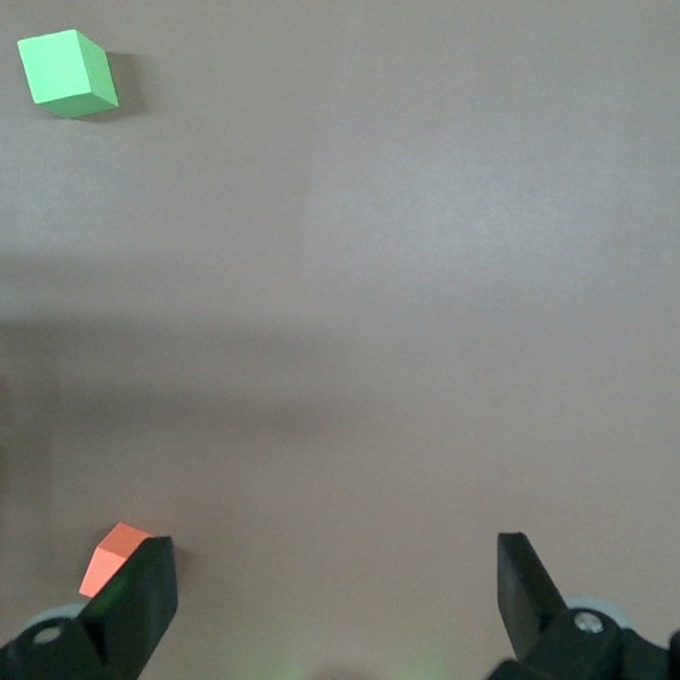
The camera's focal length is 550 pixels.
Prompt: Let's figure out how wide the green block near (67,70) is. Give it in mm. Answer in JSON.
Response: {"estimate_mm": 82}

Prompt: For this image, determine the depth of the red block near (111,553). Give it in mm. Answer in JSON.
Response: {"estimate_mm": 630}

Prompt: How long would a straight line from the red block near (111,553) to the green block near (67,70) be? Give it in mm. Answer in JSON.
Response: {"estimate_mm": 526}

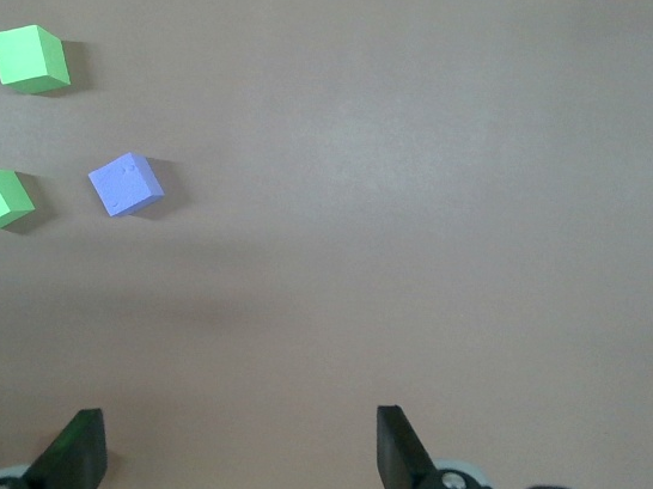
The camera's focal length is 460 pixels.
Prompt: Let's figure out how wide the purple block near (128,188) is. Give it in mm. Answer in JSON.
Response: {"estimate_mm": 72}

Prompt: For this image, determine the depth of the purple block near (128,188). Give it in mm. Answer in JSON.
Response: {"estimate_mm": 566}

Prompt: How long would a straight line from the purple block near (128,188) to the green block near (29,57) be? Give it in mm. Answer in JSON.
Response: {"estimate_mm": 203}

